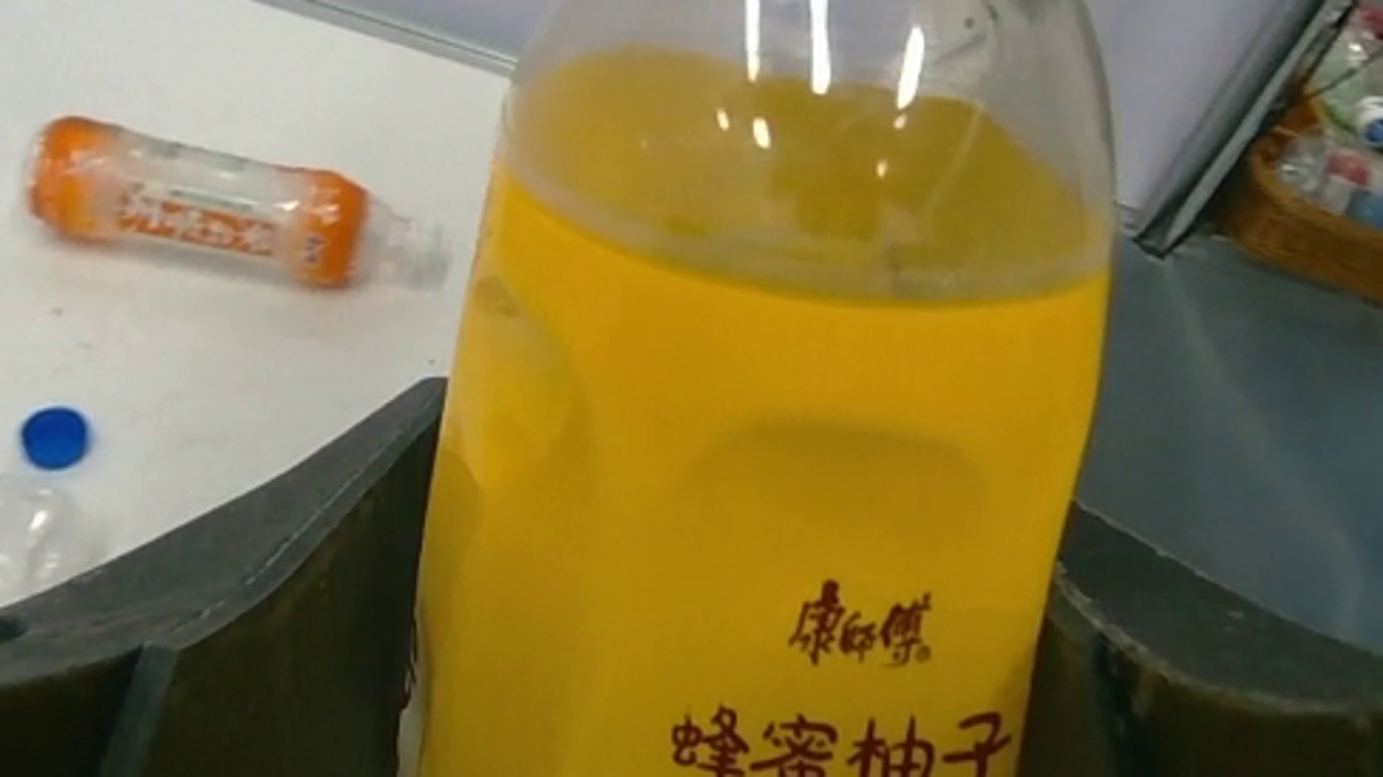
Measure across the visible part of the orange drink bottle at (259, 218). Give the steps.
True span ≈ 22.8 cm
Edges: (28, 168), (444, 258)
Span in the image = √((444 - 28)² + (258 - 168)²) = 426 px
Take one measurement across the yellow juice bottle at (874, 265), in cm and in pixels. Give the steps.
True span ≈ 4.6 cm
Edges: (486, 216), (1107, 295)
Span in the image = √((1107 - 486)² + (295 - 216)²) = 626 px
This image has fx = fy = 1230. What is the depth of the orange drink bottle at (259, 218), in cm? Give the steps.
Depth = focal length · true span / span in the image = 1230 · 22.8 / 426 = 65.8 cm
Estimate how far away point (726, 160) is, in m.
0.08
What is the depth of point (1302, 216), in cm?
91.8
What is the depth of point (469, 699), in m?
0.07
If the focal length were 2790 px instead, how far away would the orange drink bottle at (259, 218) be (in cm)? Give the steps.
Depth = focal length · true span / span in the image = 2790 · 22.8 / 426 = 149.3 cm
